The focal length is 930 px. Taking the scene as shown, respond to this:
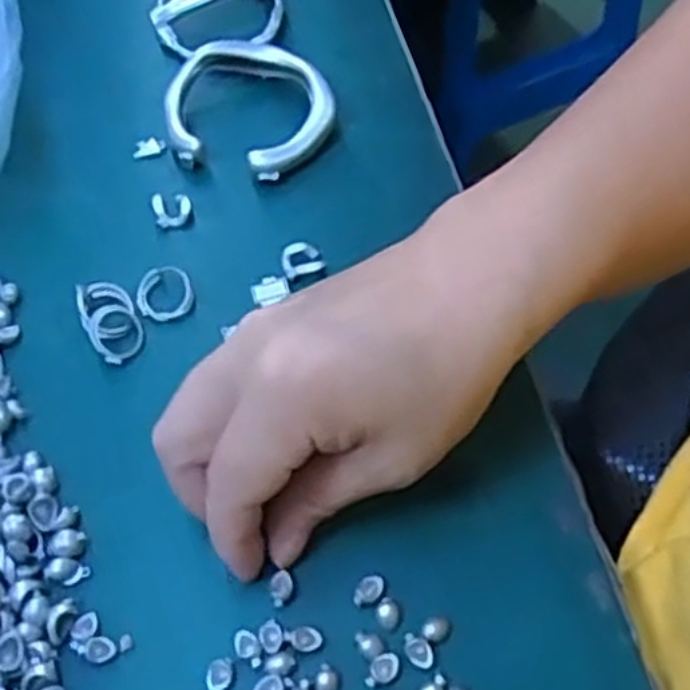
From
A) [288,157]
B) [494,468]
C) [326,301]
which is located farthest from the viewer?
[288,157]

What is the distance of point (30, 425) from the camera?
328mm

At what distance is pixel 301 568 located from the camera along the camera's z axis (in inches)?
11.69

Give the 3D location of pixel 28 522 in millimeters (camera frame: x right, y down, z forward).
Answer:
(-105, 59, 299)

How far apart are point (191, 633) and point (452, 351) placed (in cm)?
12.1

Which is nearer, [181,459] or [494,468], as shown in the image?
[181,459]

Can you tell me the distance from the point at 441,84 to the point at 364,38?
650 mm

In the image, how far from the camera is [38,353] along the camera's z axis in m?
0.346

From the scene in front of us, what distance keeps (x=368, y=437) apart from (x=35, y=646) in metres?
0.126

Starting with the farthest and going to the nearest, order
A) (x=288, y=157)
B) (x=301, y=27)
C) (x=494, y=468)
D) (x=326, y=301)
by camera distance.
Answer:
(x=301, y=27), (x=288, y=157), (x=494, y=468), (x=326, y=301)

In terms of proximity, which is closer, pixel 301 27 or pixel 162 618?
pixel 162 618

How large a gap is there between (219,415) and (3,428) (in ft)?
0.333

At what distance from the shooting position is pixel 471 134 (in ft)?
3.618

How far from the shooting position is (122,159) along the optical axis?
1.300 ft

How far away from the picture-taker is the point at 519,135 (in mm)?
1134

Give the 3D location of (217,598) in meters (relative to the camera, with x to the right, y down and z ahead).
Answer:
(-0.042, 0.082, 0.293)

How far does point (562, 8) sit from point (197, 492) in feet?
4.398

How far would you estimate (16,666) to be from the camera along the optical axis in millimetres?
276

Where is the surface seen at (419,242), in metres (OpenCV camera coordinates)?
(0.022, -0.031, 0.288)

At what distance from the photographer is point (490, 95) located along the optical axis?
1.085 metres

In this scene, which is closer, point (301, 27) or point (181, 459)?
point (181, 459)

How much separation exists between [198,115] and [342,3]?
87 mm

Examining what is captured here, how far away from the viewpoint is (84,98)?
1.368 feet
